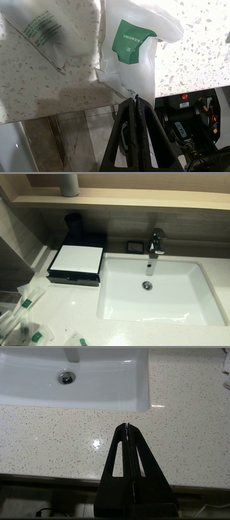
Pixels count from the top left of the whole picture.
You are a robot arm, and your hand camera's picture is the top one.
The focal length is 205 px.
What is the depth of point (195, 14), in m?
0.173
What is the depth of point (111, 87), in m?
0.177
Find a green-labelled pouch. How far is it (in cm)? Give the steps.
Location: (130, 56)
Edges: (125, 63), (139, 27)
Apparent size = sqrt((139 - 125)**2 + (63 - 27)**2) = 39 px
Real size ~ 2.6 cm
Depth = focal length * real size / apparent size = 205 * 2.6 / 39 = 13.7 cm
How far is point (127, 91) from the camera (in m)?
0.172
